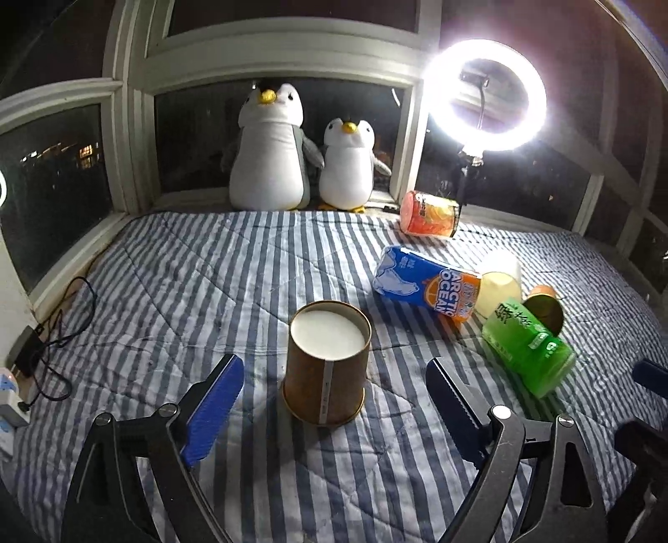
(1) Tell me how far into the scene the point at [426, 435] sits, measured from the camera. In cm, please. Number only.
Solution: 18.7
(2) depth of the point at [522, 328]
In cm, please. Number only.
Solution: 22.8
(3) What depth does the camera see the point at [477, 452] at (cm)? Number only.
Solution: 6.0
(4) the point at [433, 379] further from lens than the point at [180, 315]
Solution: No
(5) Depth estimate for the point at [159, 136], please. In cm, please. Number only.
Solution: 48.7
